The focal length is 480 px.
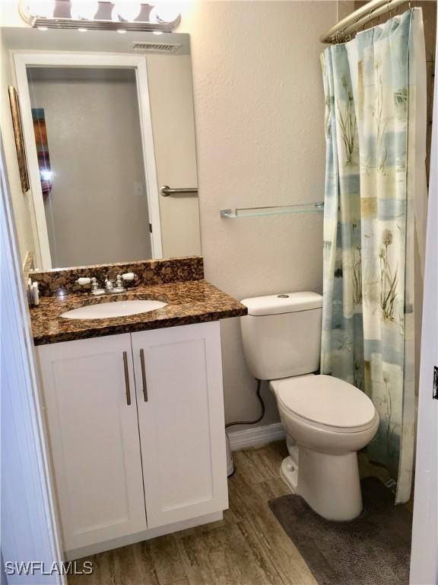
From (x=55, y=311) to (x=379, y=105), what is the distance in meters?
1.43

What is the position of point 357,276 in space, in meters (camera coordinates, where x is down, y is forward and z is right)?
(-0.07, 2.18, 0.63)

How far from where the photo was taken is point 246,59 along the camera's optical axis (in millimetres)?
2059

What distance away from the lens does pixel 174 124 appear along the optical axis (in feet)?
6.63

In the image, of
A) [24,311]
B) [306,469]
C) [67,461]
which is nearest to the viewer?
[24,311]

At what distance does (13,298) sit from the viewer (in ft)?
2.93

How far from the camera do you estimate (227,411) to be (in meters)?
2.37

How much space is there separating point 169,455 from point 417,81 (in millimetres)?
1575

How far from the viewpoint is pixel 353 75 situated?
1939mm

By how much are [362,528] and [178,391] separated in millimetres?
906

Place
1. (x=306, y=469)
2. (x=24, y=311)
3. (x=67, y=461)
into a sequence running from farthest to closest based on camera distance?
(x=306, y=469) > (x=67, y=461) > (x=24, y=311)

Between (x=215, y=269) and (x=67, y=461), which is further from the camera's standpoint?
(x=215, y=269)

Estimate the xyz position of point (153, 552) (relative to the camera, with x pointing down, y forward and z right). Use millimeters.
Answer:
(970, 1779, -243)

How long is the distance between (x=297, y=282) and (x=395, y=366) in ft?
2.16

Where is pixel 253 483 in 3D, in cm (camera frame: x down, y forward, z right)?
(86, 214, 16)

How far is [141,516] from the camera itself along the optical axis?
1.72 m

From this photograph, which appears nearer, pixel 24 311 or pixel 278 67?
pixel 24 311

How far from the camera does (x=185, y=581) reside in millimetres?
1645

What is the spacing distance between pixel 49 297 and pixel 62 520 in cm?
84

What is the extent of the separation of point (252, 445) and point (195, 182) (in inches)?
52.7

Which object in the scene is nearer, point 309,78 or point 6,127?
point 6,127

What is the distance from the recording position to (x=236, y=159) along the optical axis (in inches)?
83.8

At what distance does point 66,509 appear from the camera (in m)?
1.63
